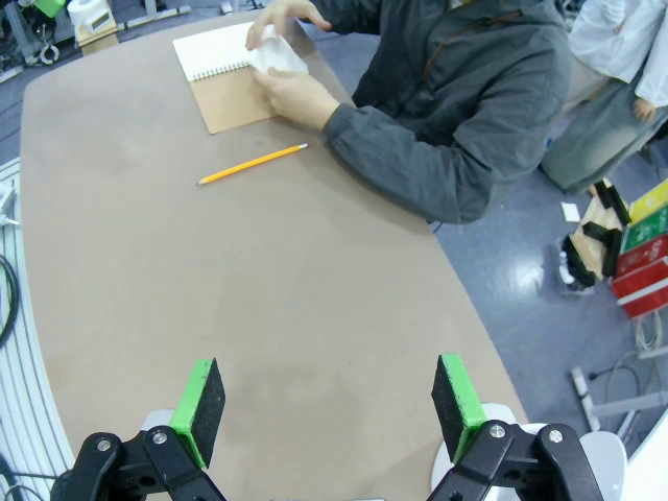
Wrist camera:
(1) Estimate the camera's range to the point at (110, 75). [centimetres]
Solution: 56.6 centimetres.
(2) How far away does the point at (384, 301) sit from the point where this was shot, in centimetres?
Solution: 51.0 centimetres.
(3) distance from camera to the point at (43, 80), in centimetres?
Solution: 53.7 centimetres.
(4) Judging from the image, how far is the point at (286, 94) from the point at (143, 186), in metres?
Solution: 0.251 metres.
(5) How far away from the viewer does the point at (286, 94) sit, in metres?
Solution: 0.523 metres.
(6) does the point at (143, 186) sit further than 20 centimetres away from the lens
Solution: Yep.
